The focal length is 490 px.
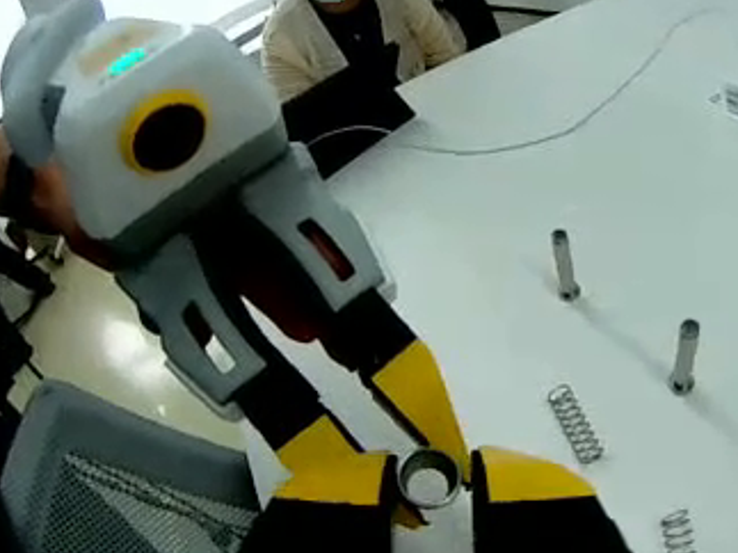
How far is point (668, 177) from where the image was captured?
0.372 m

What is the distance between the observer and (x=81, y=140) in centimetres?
10.7

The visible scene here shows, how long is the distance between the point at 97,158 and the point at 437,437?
125mm

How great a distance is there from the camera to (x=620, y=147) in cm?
43.1

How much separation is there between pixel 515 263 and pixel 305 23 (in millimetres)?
795

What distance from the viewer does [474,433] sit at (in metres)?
0.290

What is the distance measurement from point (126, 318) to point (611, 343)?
243.8cm

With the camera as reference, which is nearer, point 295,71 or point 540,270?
point 540,270

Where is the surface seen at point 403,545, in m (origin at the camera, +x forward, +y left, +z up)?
(0.254, -0.015, -0.160)

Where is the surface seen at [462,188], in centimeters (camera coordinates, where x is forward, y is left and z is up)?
(49.3, -9.8, 9.2)

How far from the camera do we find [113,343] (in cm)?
215.9

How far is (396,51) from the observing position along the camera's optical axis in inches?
23.42

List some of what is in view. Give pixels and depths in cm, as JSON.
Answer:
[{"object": "spring", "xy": [428, 478], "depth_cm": 13.9}]

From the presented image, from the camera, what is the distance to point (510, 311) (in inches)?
13.76

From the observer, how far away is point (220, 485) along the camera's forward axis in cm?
32.9

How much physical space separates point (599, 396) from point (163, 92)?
28.0cm

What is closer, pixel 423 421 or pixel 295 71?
pixel 423 421

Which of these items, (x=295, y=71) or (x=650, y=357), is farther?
(x=295, y=71)
